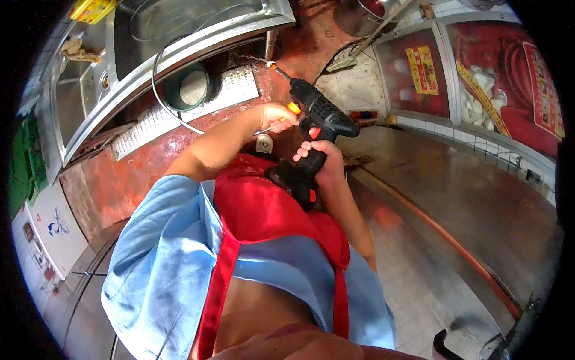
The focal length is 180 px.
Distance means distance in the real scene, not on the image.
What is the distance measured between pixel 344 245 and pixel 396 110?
1423 millimetres

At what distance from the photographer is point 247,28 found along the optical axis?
0.33m

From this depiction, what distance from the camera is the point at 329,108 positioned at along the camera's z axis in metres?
0.35

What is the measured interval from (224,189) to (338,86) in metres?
1.36

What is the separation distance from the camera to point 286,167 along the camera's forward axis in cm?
37.9

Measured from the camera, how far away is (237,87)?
1.04 m

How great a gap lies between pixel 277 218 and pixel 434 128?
1.37 m

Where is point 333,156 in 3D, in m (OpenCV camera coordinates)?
(0.086, -0.053, 0.348)

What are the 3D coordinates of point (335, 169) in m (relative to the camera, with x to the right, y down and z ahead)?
(0.090, -0.028, 0.349)

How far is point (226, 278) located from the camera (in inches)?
5.71

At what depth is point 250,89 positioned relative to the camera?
3.478 ft

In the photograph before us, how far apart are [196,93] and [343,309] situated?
1256 millimetres

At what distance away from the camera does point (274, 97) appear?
43.62 inches

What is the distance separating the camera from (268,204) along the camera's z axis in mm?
225

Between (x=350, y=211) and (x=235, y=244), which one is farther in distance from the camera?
(x=350, y=211)

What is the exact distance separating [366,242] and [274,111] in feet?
1.17

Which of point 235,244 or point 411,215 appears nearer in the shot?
point 235,244

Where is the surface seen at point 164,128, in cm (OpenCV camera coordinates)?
(-90.8, -39.6, 106.4)

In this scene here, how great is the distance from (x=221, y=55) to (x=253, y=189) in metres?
1.11

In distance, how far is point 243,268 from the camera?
0.16 m

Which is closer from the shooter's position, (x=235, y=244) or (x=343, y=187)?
(x=235, y=244)
